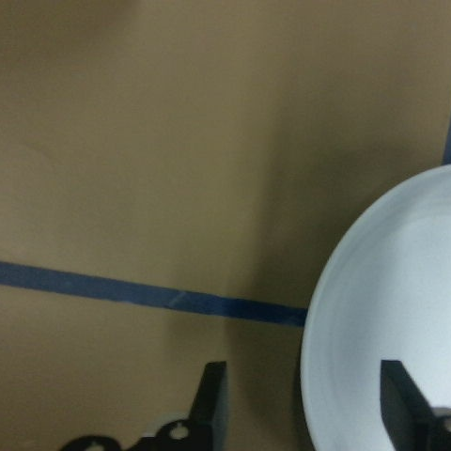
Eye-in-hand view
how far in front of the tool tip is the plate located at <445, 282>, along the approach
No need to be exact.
9 cm.
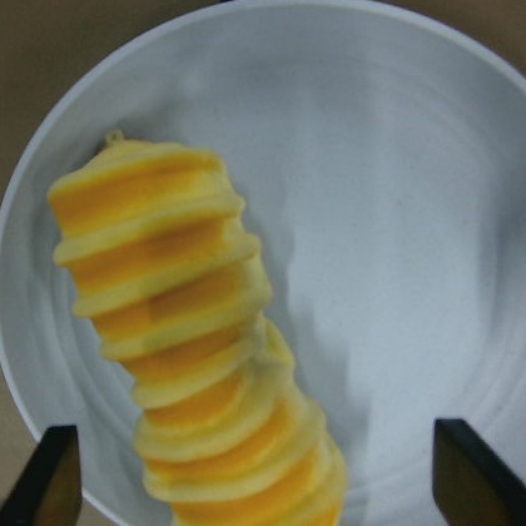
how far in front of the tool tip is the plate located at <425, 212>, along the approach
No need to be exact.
5 cm.
